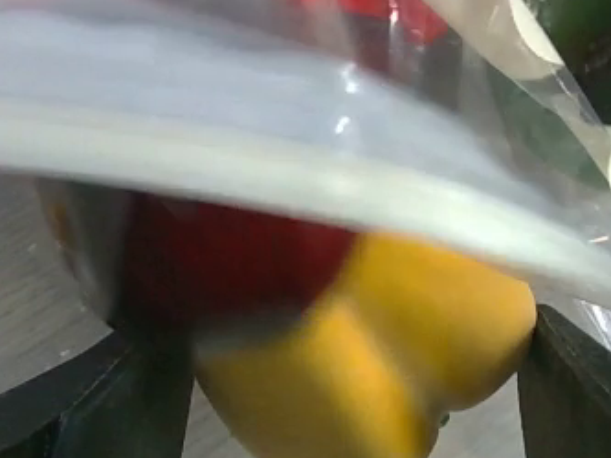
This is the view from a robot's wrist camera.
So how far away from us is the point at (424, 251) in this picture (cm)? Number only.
11.2
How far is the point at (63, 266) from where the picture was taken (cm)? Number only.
18.2
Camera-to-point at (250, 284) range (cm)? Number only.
10.9
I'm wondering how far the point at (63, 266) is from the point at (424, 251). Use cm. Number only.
10.5
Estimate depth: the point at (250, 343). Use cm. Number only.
11.2
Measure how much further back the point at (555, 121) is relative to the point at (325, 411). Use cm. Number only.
2.3
